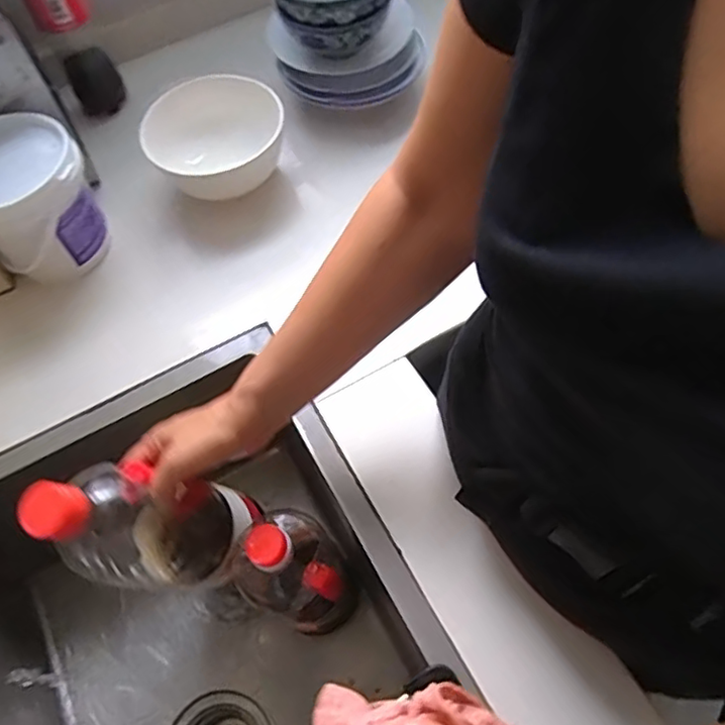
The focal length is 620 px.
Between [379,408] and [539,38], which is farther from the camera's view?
[379,408]

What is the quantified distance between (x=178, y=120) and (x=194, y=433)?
37.7 centimetres

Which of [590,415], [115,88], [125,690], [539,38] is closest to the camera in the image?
[539,38]

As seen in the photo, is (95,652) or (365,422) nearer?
(365,422)

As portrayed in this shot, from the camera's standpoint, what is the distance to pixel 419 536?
1.708 feet

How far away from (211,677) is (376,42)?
2.336 ft

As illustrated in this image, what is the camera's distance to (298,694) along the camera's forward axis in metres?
0.632

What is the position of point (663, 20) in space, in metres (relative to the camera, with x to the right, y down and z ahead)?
(0.095, -0.108, 0.196)

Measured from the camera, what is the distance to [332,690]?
1.144 feet

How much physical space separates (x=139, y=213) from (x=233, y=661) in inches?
22.13

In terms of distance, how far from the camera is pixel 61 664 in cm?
66.0

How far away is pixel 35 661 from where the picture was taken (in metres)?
0.661

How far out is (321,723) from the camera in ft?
1.113

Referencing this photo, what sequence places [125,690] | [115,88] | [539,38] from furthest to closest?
[115,88], [125,690], [539,38]

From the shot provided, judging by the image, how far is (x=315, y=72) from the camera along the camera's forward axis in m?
0.708

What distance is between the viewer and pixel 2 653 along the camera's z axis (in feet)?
2.148

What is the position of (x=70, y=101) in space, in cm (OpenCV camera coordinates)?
(-39.2, -35.0, 83.4)

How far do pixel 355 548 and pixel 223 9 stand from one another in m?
0.719

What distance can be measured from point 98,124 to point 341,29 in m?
0.334

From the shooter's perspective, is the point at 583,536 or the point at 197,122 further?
the point at 197,122

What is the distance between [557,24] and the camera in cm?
21.6

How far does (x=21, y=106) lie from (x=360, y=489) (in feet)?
1.633

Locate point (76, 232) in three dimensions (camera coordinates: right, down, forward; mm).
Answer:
(-284, -129, 617)
